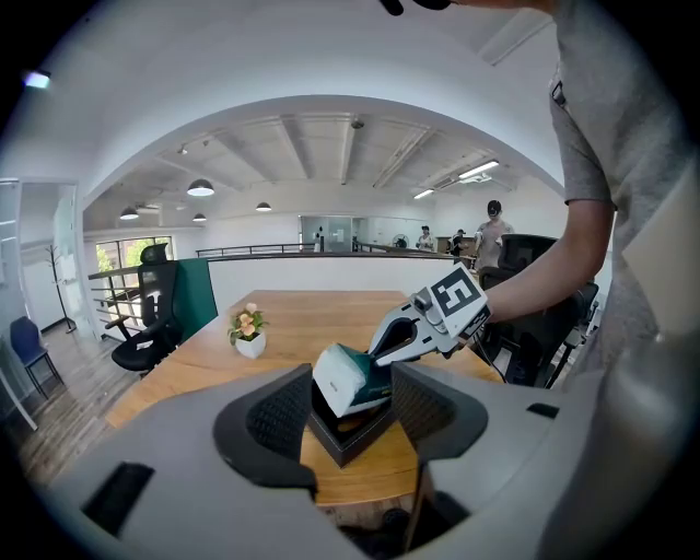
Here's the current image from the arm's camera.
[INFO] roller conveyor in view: no
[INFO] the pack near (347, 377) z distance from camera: 8 inches
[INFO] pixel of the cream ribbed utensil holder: no cream ribbed utensil holder visible
